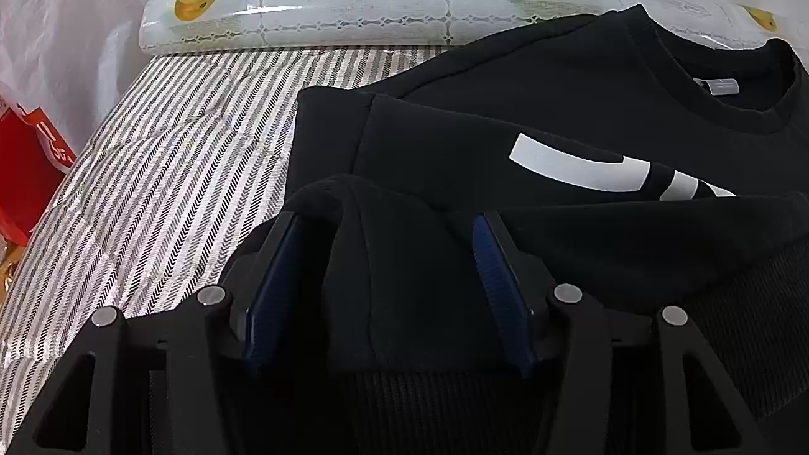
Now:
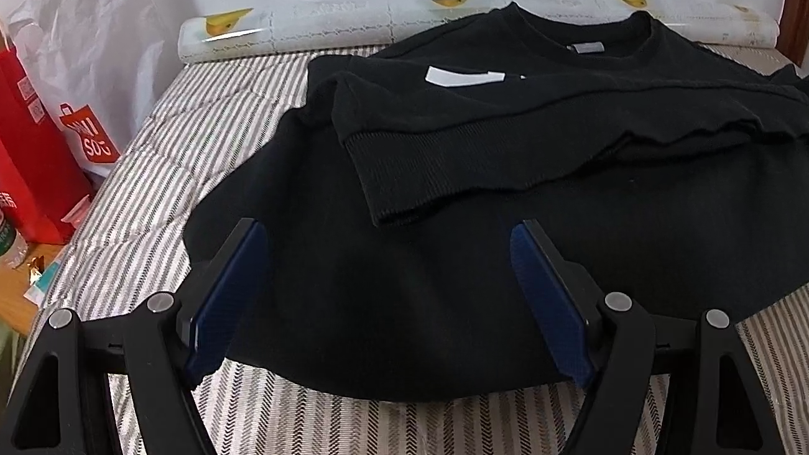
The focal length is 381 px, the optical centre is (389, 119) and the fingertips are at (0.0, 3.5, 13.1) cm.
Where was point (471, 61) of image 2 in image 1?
[573, 91]
